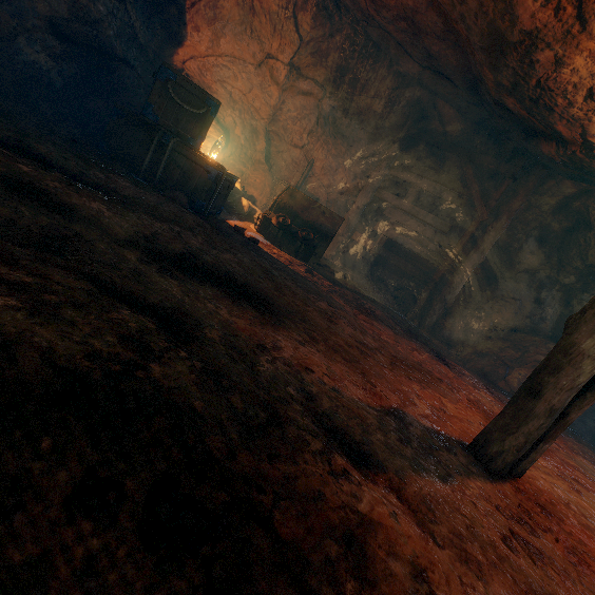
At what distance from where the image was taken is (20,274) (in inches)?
57.7

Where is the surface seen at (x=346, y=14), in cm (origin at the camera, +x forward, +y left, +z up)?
(793, -115, 651)

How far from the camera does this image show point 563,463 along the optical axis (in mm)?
4034

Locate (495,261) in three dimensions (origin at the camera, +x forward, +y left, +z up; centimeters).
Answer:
(952, -570, 103)

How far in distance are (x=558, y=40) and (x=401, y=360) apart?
4523 mm

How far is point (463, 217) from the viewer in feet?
32.2

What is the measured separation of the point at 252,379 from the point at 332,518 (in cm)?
84

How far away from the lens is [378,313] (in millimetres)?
6367

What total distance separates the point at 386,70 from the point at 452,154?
2808 mm

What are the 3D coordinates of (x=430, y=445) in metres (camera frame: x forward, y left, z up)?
(2.50, -1.02, -1.13)

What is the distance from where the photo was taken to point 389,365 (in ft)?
12.7

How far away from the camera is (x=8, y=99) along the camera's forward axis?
5.48 meters

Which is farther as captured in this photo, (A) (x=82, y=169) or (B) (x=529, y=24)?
(B) (x=529, y=24)

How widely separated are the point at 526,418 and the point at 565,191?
733 centimetres

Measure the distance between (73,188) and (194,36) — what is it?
7.29 meters

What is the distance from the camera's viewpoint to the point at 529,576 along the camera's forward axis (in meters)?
1.68

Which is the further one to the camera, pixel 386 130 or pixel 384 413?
pixel 386 130

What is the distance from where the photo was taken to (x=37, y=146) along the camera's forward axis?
12.3 feet

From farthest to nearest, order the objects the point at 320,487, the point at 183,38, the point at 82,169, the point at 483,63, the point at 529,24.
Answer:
the point at 183,38 > the point at 483,63 > the point at 529,24 > the point at 82,169 > the point at 320,487

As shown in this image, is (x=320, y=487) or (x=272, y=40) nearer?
(x=320, y=487)

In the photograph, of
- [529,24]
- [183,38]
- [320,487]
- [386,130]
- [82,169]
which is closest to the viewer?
[320,487]

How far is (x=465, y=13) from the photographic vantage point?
4.90 metres

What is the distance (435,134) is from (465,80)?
2071 millimetres
